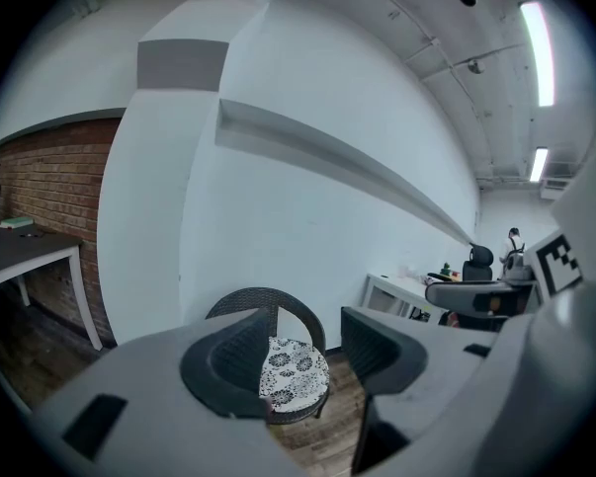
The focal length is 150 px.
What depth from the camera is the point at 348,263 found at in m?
0.967

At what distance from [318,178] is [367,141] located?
364mm

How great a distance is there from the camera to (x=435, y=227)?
1445 mm

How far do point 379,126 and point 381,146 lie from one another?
0.143 meters

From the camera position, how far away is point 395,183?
98.1 centimetres

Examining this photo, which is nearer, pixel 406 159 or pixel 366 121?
pixel 366 121

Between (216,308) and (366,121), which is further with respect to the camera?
(366,121)

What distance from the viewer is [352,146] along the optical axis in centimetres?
68.7

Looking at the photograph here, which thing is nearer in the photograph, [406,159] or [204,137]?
[204,137]

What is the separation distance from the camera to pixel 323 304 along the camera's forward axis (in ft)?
3.085

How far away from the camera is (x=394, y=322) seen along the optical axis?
0.074 m

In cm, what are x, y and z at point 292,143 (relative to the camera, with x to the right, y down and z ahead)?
(-3.5, -51.7, 72.6)

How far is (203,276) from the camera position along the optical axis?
66.1cm

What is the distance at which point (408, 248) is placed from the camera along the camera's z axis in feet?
4.041

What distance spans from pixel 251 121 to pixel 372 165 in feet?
2.459

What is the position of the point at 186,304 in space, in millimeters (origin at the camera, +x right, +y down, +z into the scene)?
(-489, 292, 541)

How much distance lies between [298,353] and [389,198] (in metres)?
1.223

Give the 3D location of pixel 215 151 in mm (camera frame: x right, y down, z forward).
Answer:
(-396, -413, 602)

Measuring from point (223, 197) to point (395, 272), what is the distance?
1.348 m

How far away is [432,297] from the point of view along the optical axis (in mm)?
151

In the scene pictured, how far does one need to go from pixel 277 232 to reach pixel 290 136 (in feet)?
1.721

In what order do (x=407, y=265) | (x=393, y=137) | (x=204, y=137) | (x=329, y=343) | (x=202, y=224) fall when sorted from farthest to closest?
(x=407, y=265), (x=329, y=343), (x=393, y=137), (x=202, y=224), (x=204, y=137)

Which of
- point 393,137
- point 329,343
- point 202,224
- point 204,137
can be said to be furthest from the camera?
point 329,343
